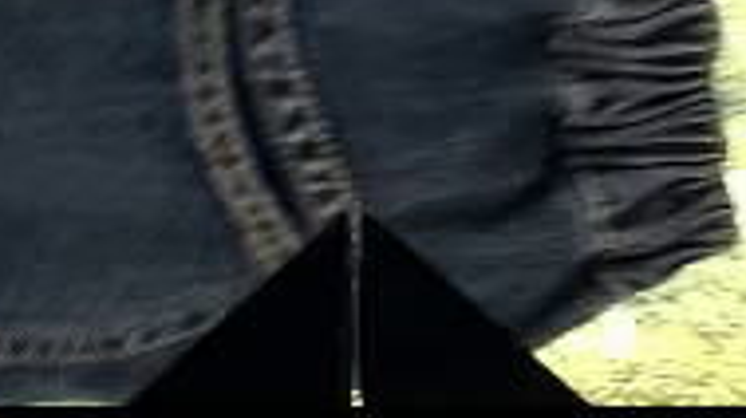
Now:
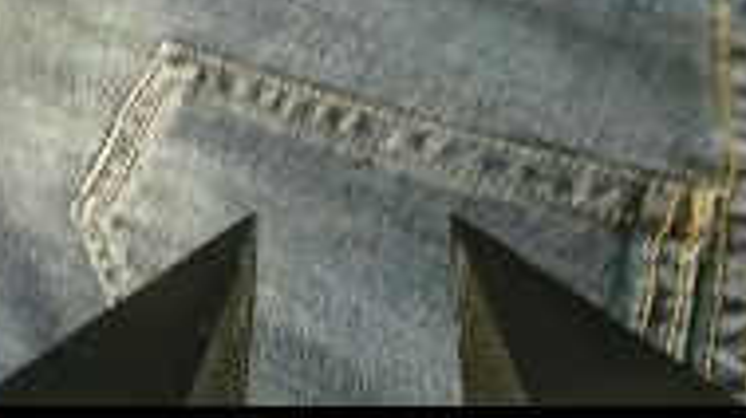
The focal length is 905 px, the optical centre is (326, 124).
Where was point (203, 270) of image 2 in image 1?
on the gripper
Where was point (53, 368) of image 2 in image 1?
on the gripper
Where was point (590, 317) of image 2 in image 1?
on the gripper
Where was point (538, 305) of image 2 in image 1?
on the gripper
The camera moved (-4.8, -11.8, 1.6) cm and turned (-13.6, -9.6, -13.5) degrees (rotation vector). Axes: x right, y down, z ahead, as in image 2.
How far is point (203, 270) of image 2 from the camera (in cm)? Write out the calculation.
Same point in image 1: it moves with the camera, so can't triangulate
Depth ≈ 13.8 cm
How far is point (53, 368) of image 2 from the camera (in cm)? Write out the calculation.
Same point in image 1: it moves with the camera, so can't triangulate
Depth ≈ 10.7 cm
